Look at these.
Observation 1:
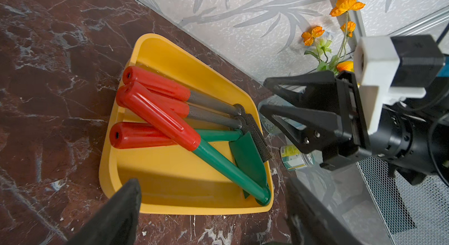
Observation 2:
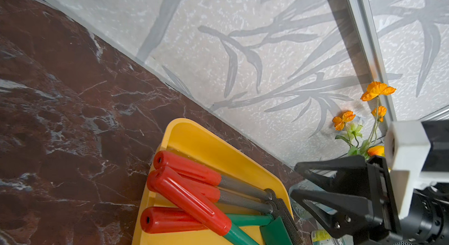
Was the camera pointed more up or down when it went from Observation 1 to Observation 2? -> Up.
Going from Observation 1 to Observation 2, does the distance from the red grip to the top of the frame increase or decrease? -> Increase.
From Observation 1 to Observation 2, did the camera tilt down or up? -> Up.
